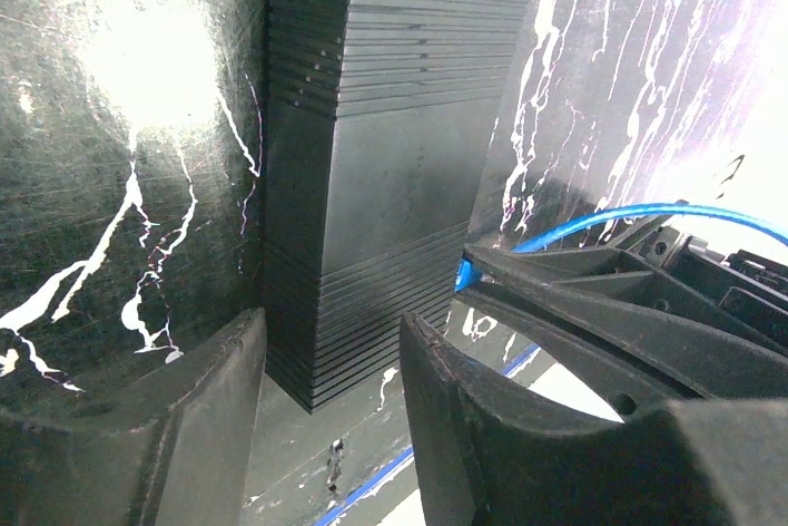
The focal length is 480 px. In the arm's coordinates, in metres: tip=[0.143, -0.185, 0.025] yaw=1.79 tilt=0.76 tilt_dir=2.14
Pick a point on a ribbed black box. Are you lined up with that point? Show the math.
Ribbed black box: pixel (391, 58)
Where the gripper would land if it went straight down: (330, 320)
Offset right in the picture ≈ 0.013 m
Offset up in the picture ≈ 0.076 m
Picture right, in the arm's axes = (cos(yaw), sin(yaw)) = (cos(1.79), sin(1.79)) = (-0.217, 0.976)
Picture up, in the arm's axes = (-sin(yaw), cos(yaw)) = (-0.976, -0.217)
Move = offset right × picture right + offset up × picture up = 0.013 × (-0.217, 0.976) + 0.076 × (-0.976, -0.217) = (-0.077, -0.004) m
Target = tip + move = (0.143, -0.185) + (-0.077, -0.004) = (0.066, -0.189) m
Distance to move = √((-0.077)² + (-0.004)²) = 0.077 m
Lined up (within 0.02 m)? 0.077 ≥ 0.02, so no
